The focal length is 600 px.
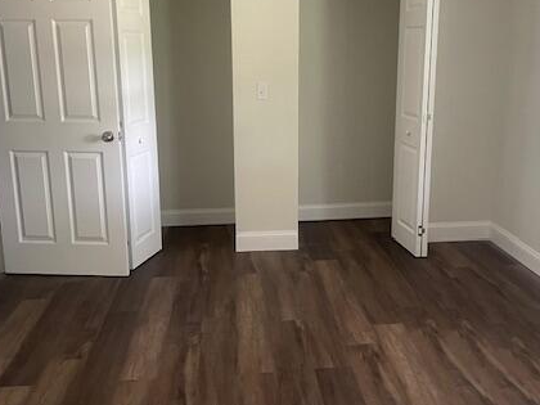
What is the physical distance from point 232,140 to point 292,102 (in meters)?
0.98

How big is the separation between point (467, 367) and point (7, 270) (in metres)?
3.02

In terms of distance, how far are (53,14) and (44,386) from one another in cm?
219

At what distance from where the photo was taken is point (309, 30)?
4964 millimetres

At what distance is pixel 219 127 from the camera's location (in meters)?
5.08

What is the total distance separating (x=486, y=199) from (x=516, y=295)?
1116 mm

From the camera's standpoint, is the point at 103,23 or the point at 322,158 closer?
the point at 103,23

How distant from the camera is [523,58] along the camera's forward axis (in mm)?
4113

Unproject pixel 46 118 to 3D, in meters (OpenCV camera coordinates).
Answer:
(-1.42, -0.53, 3.80)

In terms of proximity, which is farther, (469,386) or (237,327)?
(237,327)

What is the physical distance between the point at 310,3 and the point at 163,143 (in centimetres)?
170

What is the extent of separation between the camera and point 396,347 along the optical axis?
3.10 metres

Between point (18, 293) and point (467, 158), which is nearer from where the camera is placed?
point (18, 293)

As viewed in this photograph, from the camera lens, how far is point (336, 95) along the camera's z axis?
5121mm

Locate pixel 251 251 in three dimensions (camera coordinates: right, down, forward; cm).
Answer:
(-14, 37, 451)

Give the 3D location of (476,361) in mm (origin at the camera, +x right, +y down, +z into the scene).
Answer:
(1012, 781, 2946)

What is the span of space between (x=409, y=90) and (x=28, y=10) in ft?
8.48

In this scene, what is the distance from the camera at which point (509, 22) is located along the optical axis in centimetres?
428

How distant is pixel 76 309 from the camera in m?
3.58

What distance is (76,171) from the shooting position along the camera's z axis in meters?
3.90

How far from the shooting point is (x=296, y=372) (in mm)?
2876

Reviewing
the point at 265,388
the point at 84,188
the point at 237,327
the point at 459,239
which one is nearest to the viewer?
the point at 265,388

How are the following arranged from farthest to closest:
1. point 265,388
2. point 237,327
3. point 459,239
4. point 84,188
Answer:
point 459,239
point 84,188
point 237,327
point 265,388
